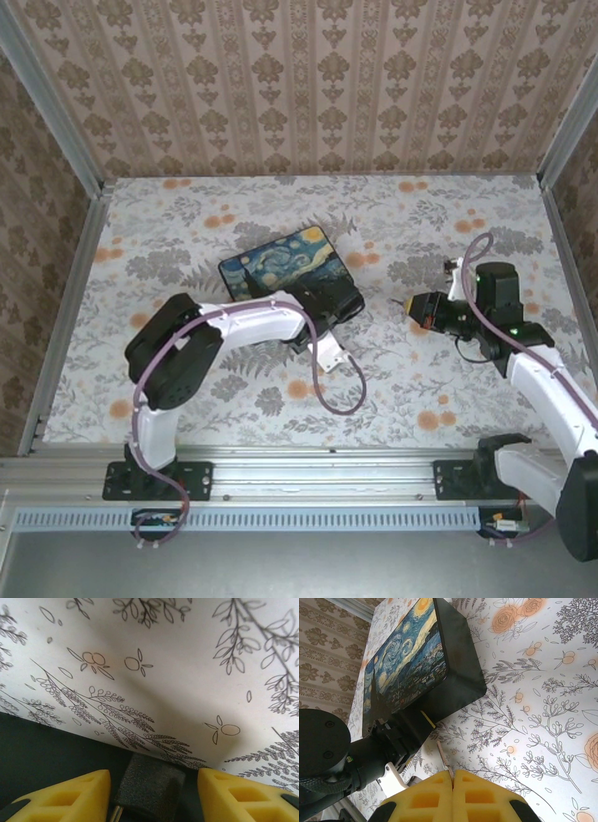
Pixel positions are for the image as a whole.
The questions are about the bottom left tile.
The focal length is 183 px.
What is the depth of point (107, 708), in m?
0.089
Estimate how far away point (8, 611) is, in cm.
6.0
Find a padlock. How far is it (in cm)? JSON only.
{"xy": [149, 787], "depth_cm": 10.0}
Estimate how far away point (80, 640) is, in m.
0.063
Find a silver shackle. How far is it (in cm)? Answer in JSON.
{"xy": [115, 815], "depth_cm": 9.5}
